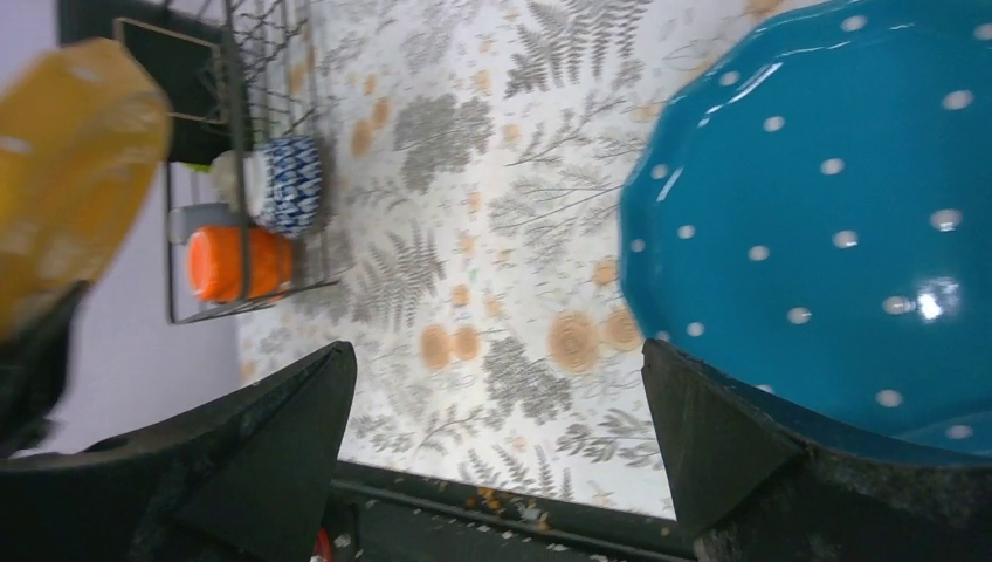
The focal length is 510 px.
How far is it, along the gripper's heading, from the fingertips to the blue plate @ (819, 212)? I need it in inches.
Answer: 3.4 in
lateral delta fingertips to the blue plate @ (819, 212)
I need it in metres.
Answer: right by 0.142 m
